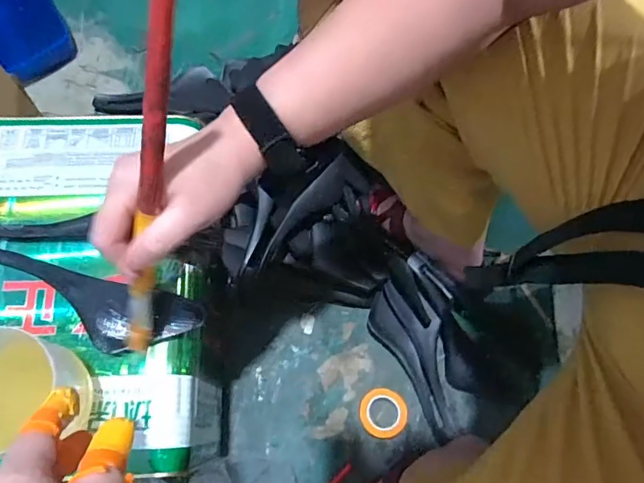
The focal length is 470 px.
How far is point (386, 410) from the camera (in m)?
0.611
